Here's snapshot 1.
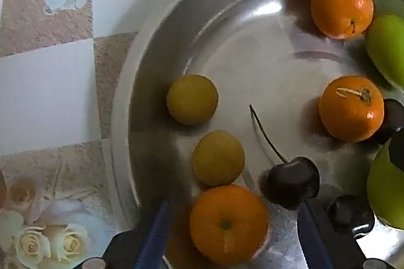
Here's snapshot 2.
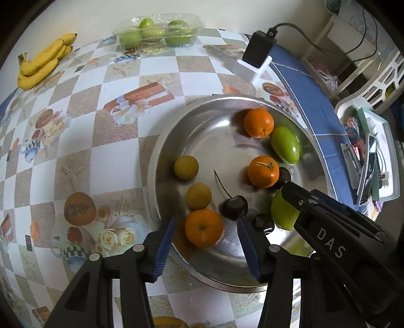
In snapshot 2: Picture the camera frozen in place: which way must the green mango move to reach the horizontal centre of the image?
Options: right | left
left
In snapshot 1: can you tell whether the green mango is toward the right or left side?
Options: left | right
right
